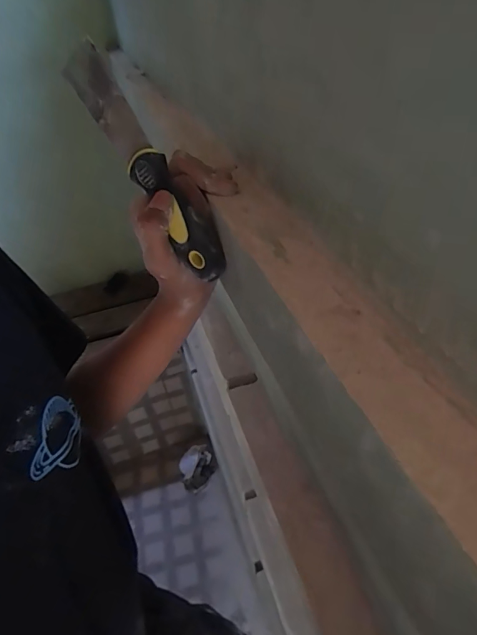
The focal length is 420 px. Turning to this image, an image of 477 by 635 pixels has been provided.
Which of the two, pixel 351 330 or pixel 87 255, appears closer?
pixel 351 330

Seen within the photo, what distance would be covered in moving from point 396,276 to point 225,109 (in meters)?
0.26

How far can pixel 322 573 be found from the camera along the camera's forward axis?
376 mm

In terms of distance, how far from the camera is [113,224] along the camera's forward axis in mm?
1623

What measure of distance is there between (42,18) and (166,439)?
1503mm

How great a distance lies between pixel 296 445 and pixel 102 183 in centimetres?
138.2

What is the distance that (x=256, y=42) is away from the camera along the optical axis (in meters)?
0.27

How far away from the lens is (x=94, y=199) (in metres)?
1.59

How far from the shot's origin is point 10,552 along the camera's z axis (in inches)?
8.86

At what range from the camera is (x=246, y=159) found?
369mm

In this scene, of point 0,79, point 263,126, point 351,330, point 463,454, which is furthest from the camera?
point 0,79

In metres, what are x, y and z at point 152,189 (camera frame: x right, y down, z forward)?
(-0.066, -0.098, 0.326)

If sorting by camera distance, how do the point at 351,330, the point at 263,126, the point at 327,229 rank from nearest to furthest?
1. the point at 351,330
2. the point at 327,229
3. the point at 263,126

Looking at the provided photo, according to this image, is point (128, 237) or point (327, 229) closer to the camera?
point (327, 229)

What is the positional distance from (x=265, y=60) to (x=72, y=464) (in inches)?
11.39

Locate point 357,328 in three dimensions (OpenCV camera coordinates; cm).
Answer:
(5.8, 0.5, 20.6)

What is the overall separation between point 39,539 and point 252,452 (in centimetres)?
27.2

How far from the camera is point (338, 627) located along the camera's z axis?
0.35 m

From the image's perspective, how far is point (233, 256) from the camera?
0.30 metres

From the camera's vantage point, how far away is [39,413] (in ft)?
0.88

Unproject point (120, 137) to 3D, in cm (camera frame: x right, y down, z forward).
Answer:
(-9.2, -14.0, 32.9)

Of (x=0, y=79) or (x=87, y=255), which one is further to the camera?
(x=87, y=255)

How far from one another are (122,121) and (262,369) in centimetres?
35.0
